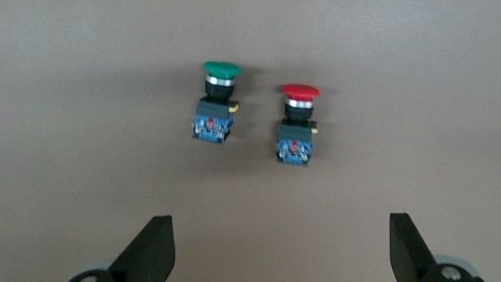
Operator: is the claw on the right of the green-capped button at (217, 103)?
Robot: Yes
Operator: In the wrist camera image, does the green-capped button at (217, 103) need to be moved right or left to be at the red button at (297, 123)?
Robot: Right
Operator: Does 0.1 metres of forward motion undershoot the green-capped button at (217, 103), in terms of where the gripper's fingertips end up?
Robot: Yes
